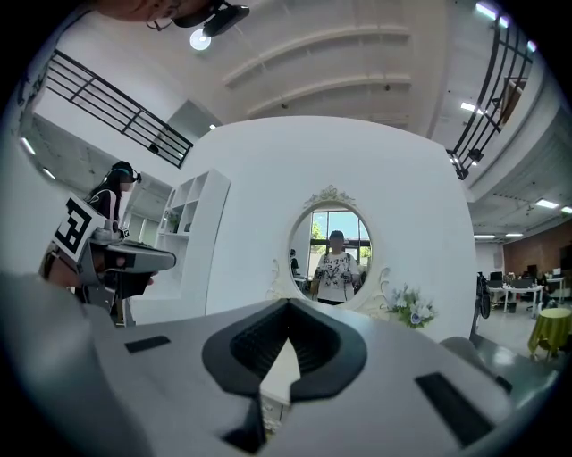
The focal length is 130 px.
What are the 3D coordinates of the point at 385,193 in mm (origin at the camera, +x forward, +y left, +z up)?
(653, -557, 215)

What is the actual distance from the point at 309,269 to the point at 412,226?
61.8cm

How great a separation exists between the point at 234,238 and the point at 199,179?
2.498 feet

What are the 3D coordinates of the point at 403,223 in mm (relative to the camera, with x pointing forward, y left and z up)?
(582, -612, 39)

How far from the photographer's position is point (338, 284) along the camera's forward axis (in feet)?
2.186

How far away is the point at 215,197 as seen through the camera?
1.150 m

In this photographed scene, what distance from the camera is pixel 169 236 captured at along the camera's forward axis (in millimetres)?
1257

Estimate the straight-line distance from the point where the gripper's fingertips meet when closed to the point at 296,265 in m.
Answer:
0.701

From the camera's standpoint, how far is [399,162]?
0.649 m

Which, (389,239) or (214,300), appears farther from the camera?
(214,300)

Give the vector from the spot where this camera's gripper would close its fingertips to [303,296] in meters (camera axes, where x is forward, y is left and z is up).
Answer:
(0.602, -0.096, -0.317)

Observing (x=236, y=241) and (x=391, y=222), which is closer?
(x=391, y=222)

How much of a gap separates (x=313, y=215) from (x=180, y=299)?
121.3 cm

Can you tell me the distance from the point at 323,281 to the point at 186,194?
5.725ft

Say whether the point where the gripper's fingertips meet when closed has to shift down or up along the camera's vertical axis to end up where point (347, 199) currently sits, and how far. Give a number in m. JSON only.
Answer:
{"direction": "up", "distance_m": 0.235}

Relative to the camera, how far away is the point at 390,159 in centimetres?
67.7

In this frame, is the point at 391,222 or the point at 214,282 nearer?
the point at 391,222

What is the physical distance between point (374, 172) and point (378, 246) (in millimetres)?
451

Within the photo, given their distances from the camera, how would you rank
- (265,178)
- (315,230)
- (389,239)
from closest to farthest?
1. (389,239)
2. (315,230)
3. (265,178)

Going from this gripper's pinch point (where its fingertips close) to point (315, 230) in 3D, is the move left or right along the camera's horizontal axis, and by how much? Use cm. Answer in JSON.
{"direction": "right", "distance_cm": 17.2}

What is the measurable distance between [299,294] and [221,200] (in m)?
1.073

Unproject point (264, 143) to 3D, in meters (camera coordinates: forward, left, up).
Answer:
(1.173, 0.220, 0.860)

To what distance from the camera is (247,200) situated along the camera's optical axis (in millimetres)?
1071

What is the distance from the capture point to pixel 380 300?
0.533 m

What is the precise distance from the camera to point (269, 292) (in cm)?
78.4

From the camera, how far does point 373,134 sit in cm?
75.2

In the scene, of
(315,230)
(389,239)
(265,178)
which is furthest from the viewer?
(265,178)
